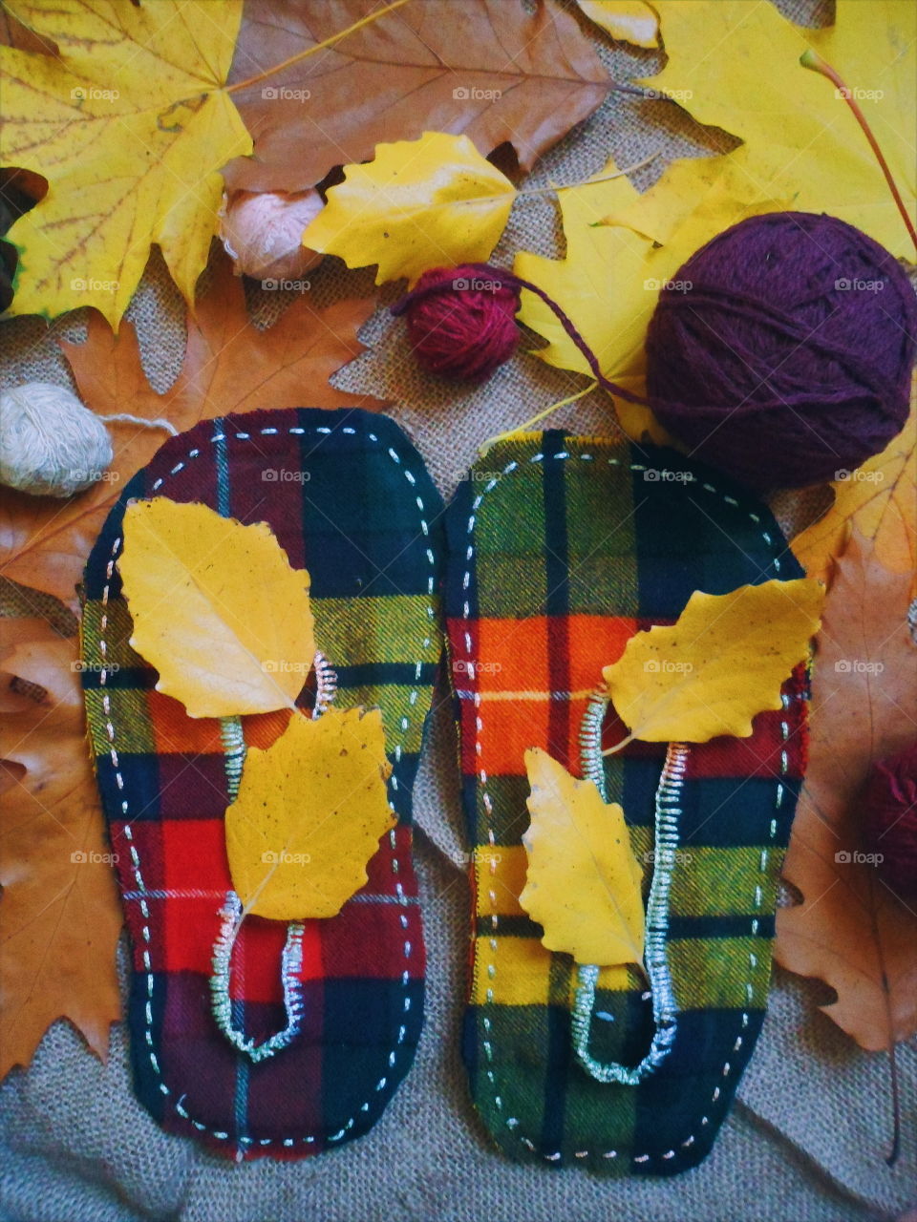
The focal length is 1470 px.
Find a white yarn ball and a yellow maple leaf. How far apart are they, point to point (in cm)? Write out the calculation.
White yarn ball: pixel (269, 232), depth ≈ 48.0 cm
Yellow maple leaf: pixel (629, 264), depth ≈ 49.0 cm
Offset across the image ≈ 11.9 cm
Depth offset = 49.0 − 48.0 = 1.0 cm
Distance = √(offset across the image² + depth offset²) = √(11.9² + 1.0²) = 11.9 cm
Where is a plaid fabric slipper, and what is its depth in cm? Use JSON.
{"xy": [181, 781], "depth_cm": 49.1}
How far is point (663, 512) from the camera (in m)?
0.49
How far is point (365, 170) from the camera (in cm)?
47.6
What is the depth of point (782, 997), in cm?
49.6
